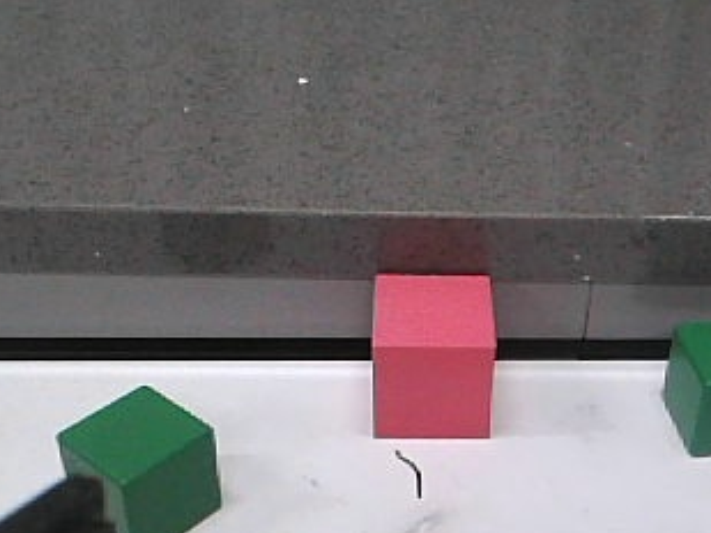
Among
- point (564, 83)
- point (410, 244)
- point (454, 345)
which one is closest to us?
point (454, 345)

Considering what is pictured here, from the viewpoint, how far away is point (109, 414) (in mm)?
520

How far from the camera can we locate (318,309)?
61.7 cm

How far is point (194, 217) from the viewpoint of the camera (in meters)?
0.582

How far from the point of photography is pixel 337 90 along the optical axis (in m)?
0.692

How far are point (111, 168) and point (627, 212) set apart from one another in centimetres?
27.0

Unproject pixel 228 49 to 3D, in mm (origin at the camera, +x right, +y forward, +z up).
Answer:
(-79, 743, 138)

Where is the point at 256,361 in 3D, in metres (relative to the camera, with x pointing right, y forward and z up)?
(-0.054, 0.628, -0.053)

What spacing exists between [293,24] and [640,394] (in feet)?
1.160

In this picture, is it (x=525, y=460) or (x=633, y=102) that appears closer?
(x=525, y=460)

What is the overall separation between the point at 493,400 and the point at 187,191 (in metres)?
0.193

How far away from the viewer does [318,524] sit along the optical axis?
527 millimetres

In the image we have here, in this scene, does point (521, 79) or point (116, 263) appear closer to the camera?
point (116, 263)

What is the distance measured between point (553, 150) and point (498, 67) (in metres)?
0.113

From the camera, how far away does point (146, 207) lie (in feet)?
1.913

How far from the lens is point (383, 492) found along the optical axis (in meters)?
0.542

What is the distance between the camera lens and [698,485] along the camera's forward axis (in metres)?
0.538

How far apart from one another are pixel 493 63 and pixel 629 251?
19.8 cm

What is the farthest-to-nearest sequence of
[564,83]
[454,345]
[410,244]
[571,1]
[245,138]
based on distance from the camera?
[571,1], [564,83], [245,138], [410,244], [454,345]

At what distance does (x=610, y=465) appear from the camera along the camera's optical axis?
553 mm

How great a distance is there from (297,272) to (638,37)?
31.6 cm

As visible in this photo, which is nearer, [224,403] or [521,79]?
[224,403]

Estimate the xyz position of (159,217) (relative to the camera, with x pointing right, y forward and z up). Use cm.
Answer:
(-9.7, 58.3, 2.4)
